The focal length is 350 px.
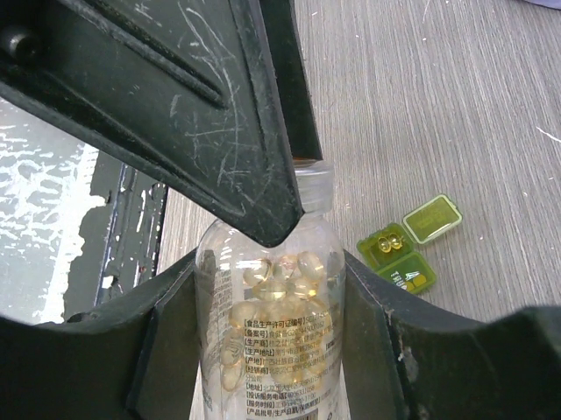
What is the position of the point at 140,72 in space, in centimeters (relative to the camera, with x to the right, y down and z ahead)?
(-2.9, -3.1, 7.3)

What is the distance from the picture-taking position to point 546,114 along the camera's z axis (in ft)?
1.00

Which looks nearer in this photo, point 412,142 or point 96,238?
point 412,142

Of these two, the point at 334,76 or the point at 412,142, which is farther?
the point at 334,76

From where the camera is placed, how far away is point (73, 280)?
0.37 m

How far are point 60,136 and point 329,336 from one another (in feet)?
1.59

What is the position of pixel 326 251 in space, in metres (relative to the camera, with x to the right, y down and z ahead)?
(0.014, 0.011, 0.098)

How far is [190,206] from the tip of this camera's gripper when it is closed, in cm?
23.8

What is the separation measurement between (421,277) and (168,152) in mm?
237

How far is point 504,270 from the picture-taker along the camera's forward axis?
271mm

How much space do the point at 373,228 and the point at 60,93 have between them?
274 millimetres

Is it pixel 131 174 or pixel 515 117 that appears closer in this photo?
pixel 515 117

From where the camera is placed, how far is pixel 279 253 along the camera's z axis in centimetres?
9.1

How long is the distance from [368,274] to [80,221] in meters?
0.39

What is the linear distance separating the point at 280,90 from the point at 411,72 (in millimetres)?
288

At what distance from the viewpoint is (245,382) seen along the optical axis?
0.338ft

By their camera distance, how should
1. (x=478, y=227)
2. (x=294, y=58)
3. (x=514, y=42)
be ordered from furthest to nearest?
(x=514, y=42), (x=478, y=227), (x=294, y=58)

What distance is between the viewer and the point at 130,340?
2.67 inches

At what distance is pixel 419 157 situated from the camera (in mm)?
322

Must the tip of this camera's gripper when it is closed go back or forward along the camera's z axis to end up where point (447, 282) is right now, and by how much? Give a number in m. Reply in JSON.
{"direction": "forward", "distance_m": 0.130}

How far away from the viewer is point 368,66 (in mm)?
374

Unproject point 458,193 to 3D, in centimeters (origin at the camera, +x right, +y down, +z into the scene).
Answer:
(16.1, -1.8, 30.1)

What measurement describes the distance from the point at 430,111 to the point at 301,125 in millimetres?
258

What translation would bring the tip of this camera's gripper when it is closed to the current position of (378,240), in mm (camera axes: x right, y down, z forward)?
(88, 4, 140)

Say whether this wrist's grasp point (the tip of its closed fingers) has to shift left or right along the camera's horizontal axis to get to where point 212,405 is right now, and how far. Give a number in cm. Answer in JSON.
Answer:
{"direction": "left", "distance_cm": 1.9}

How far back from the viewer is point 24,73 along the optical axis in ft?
0.24

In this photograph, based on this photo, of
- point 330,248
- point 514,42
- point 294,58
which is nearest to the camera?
point 330,248
